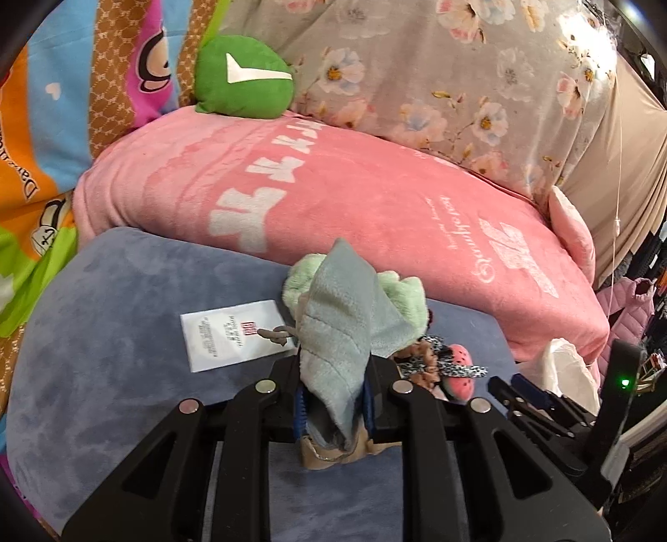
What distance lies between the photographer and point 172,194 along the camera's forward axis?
31.2cm

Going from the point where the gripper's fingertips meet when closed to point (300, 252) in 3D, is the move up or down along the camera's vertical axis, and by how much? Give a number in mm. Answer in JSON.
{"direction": "up", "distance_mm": 60}

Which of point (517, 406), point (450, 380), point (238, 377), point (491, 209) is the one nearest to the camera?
point (517, 406)

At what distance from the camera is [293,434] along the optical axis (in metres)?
0.065

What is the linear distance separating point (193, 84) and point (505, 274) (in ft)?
2.931

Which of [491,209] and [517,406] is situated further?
[491,209]

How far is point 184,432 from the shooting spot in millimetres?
51

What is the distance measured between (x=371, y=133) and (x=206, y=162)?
0.675 metres

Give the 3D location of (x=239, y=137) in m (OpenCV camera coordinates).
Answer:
(-0.206, -0.290, 0.477)

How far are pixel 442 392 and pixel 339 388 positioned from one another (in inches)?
8.81

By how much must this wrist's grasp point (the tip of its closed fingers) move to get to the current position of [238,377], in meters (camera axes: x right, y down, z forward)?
(-0.092, 0.068, 0.090)

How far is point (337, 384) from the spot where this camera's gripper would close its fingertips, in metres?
0.049

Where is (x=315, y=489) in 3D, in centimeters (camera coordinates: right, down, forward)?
(-1.5, 18.5, 15.9)

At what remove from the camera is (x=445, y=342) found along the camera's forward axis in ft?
1.062

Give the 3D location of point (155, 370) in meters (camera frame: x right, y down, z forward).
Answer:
(-0.173, 0.096, 0.191)

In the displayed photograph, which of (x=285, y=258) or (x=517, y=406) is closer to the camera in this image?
(x=517, y=406)

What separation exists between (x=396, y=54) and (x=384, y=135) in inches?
12.59

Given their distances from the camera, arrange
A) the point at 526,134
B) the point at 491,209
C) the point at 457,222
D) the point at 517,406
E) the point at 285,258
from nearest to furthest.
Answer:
the point at 517,406
the point at 285,258
the point at 457,222
the point at 491,209
the point at 526,134

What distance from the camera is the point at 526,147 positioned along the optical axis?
2.421 feet

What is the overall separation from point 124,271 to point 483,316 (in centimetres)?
55.3

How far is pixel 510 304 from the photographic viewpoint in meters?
0.390

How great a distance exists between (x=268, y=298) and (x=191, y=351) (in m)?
0.114

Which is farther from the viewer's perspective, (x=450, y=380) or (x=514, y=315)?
(x=514, y=315)

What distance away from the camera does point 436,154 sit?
87.2cm

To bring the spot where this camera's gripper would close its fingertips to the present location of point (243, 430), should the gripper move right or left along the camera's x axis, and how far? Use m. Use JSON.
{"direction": "left", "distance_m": 0.024}

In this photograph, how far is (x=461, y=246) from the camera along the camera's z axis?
40.8 cm

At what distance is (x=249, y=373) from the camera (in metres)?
0.228
